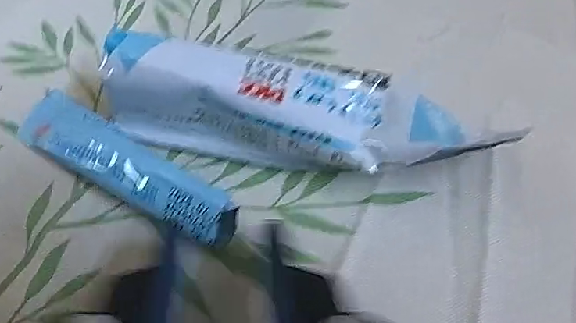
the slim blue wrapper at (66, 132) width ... 0.02 metres
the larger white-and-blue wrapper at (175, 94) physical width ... 0.03 metres
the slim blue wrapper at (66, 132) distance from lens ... 0.15 metres
